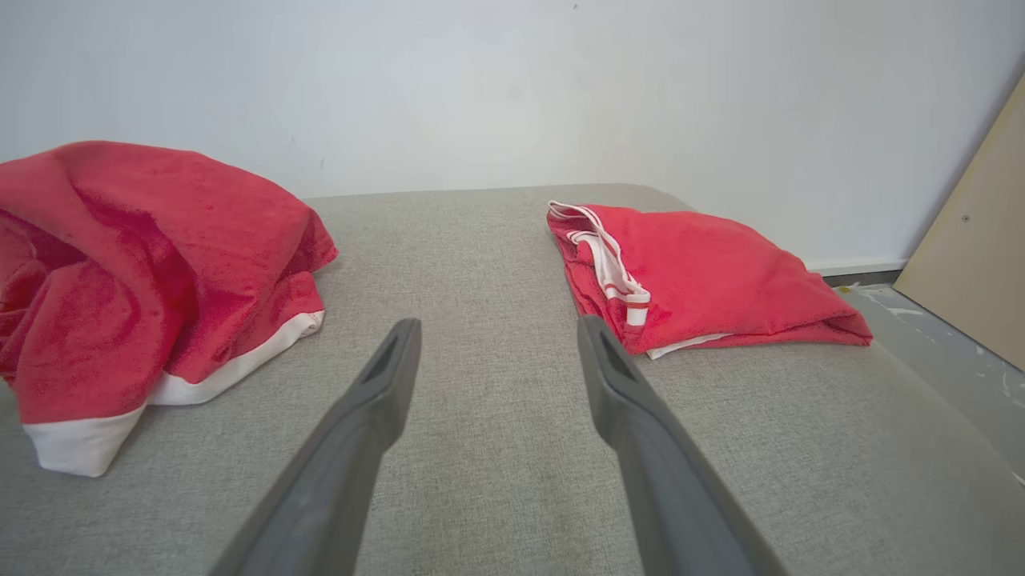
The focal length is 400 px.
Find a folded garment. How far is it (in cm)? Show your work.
Location: (705, 271)
Edge pixels: (567, 277), (839, 297)
Apparent size = sqrt((839 - 567)^2 + (297 - 277)^2) = 273 px
Actual size ≈ 19.1 cm
Distance = focal length * actual size / apparent size = 400 * 19.1 / 273 = 28.0 cm
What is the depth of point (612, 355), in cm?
9.9
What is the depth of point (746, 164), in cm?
70.9
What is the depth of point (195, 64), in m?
0.496
